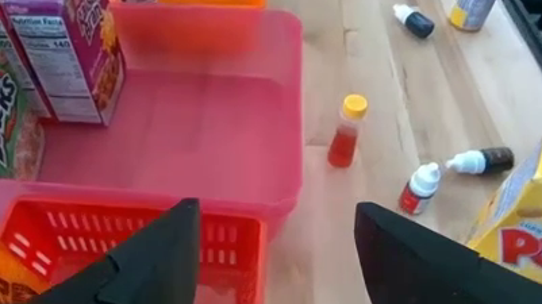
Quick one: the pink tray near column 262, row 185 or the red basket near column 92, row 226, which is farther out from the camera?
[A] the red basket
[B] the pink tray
B
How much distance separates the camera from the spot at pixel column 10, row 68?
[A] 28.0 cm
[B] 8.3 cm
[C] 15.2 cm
A
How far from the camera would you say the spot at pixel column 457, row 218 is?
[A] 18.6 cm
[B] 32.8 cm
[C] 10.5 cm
B
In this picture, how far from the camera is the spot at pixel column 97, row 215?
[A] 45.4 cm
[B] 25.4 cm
B
